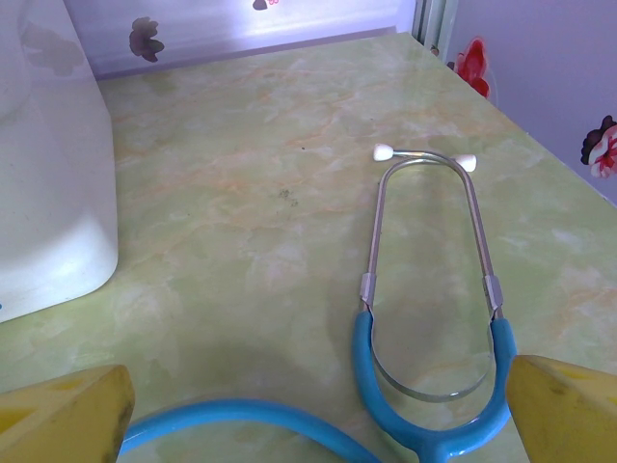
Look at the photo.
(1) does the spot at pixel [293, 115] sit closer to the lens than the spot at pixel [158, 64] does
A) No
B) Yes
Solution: B)
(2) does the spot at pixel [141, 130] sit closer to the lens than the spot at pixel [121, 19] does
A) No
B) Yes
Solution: B)
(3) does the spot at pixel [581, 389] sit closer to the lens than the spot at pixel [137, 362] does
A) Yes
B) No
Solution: A)
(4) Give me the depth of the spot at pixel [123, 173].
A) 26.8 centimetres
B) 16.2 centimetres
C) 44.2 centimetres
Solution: A)
